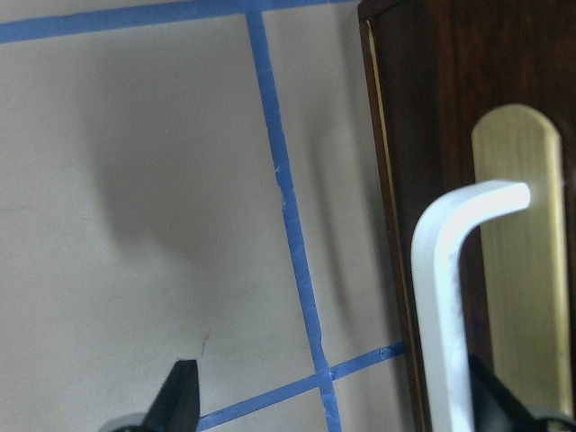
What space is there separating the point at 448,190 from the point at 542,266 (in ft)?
0.225

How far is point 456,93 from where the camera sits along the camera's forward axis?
0.609 ft

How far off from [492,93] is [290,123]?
120mm

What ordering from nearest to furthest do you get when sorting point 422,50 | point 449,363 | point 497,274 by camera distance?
point 449,363
point 497,274
point 422,50

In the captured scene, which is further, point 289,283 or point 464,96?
point 289,283

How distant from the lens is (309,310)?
0.276 meters

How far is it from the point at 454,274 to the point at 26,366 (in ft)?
0.756

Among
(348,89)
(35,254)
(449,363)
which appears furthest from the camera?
(348,89)

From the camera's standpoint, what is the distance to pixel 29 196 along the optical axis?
0.719 feet

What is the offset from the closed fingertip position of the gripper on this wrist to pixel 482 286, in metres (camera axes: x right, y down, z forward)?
(0.068, -0.029, 0.014)

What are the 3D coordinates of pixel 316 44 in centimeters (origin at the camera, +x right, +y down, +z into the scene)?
(1.6, -10.4, 25.1)

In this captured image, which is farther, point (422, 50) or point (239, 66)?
point (239, 66)

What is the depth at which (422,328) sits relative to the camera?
0.147 metres

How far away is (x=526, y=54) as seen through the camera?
147 millimetres

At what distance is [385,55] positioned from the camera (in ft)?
0.779

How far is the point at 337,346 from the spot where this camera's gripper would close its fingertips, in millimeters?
132

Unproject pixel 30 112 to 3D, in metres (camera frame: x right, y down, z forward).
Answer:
(-0.133, -0.054, 0.213)

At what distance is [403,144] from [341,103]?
1.92 inches

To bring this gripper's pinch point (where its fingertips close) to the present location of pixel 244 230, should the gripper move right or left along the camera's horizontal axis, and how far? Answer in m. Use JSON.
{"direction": "left", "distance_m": 0.041}

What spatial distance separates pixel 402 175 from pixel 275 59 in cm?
10.2

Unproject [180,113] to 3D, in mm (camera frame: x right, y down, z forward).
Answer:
(-62, -58, 234)

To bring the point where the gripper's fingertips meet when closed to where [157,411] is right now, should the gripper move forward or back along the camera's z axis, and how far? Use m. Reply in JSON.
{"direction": "back", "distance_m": 0.047}

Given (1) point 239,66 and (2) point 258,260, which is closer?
(1) point 239,66

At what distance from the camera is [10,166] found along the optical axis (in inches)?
8.44

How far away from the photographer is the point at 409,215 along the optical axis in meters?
0.253

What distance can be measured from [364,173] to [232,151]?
0.088 meters

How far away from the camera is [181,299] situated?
0.250 metres
